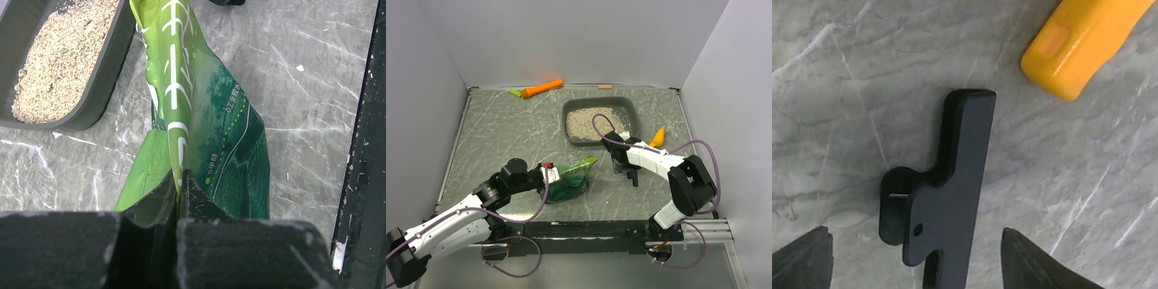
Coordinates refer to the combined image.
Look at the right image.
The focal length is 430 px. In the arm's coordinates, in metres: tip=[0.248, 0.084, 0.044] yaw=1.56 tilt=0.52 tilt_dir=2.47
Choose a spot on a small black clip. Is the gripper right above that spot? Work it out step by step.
Small black clip: at (945, 190)
Spot straight below the gripper: (900, 207)
Offset right in the picture ≈ 0.019 m
Offset up in the picture ≈ 0.002 m
Picture right, in the arm's axes = (cos(yaw), sin(yaw)) = (cos(1.56), sin(1.56)) = (0.011, 1.000)
Picture up, in the arm's axes = (-sin(yaw), cos(yaw)) = (-1.000, 0.011)
Move = offset right × picture right + offset up × picture up = 0.019 × (0.011, 1.000) + 0.002 × (-1.000, 0.011) = (-0.002, 0.019) m
New position = tip + move = (0.248, 0.084) + (-0.002, 0.019) = (0.246, 0.103) m
Length of the move = √((-0.002)² + 0.019²) = 0.019 m
Lined up (within 0.02 m)? 0.019 < 0.02, so yes
